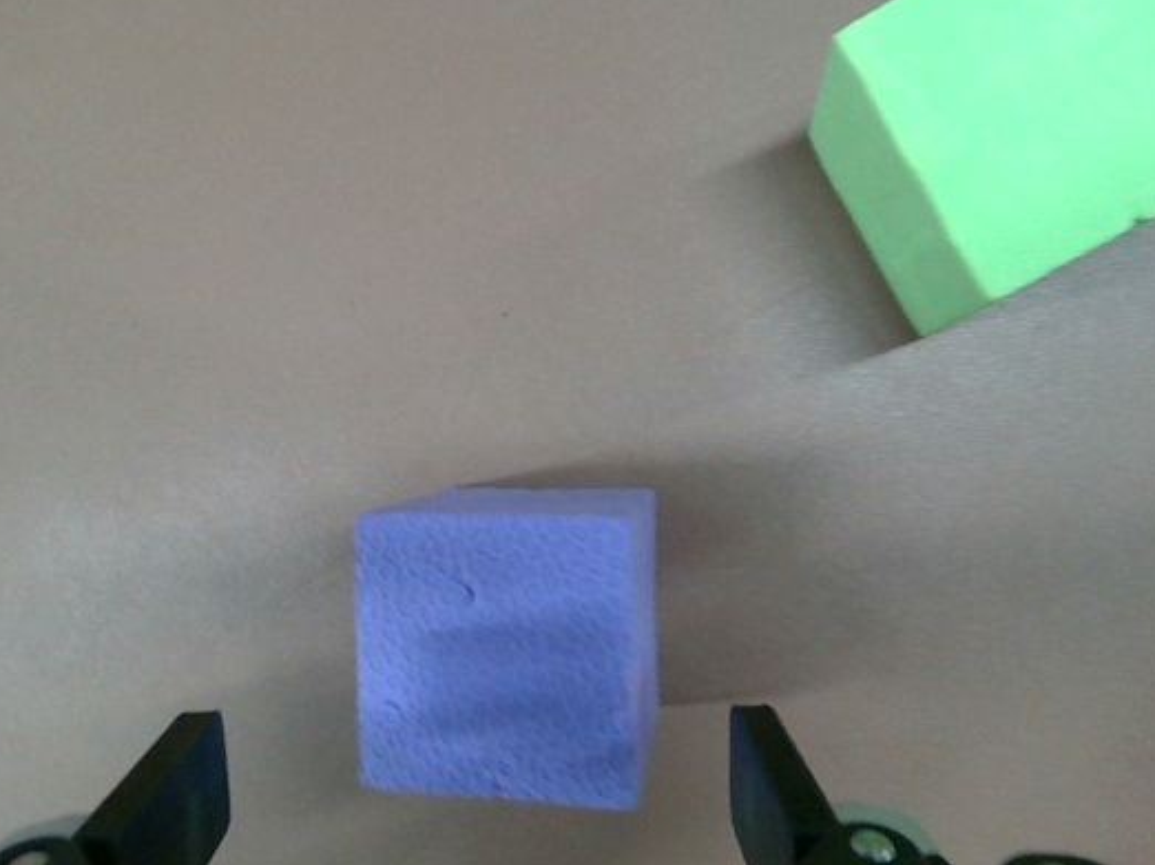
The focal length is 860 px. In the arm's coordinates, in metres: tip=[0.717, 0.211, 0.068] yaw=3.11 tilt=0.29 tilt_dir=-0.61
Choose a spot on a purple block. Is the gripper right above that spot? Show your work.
Purple block: pixel (505, 644)
Going straight down, the gripper lands at: (479, 722)
Offset right in the picture ~ 0.006 m
Offset up in the picture ~ 0.015 m
Picture right, in the arm's axes = (cos(yaw), sin(yaw)) = (cos(3.11), sin(3.11)) = (-1.000, 0.032)
Picture up, in the arm's axes = (-sin(yaw), cos(yaw)) = (-0.032, -1.000)
Move = offset right * picture right + offset up * picture up = 0.006 * (-1.000, 0.032) + 0.015 * (-0.032, -1.000) = (-0.006, -0.015) m
Goal = tip + move = (0.717, 0.211) + (-0.006, -0.015) = (0.711, 0.196) m
Length of the move = sqrt((-0.006)**2 + (-0.015)**2) = 0.016 m
Lined up (within 0.02 m)? 0.016 < 0.02, so yes
